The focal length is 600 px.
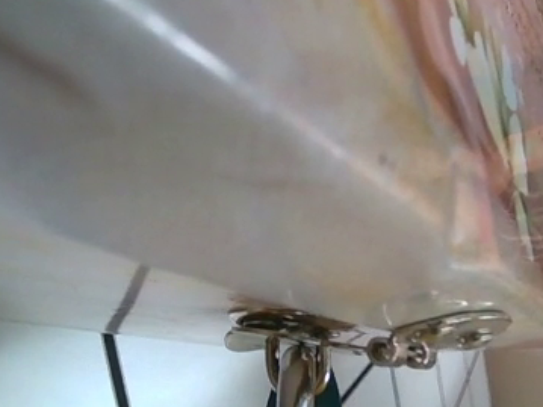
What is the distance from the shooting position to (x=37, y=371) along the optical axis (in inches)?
4.74

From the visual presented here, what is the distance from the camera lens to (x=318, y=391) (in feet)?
0.259

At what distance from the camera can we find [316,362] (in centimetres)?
8.0

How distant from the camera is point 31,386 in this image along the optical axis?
118 mm

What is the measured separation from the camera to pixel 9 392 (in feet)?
0.374

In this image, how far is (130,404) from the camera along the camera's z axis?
14.2 cm

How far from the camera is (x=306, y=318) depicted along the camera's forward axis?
86 mm

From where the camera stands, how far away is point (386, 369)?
31.4cm

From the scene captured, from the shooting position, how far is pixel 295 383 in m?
0.077
